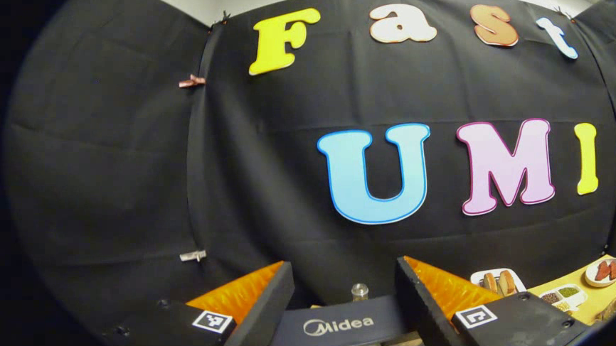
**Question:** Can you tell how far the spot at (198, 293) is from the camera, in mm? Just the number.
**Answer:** 696

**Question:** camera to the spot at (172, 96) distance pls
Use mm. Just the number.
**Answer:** 738

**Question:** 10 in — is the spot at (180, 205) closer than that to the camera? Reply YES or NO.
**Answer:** NO.

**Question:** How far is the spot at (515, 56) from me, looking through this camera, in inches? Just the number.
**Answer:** 16.7

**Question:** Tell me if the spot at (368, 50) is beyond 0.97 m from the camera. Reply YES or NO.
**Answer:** NO.

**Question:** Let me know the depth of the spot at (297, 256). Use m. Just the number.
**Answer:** 0.693

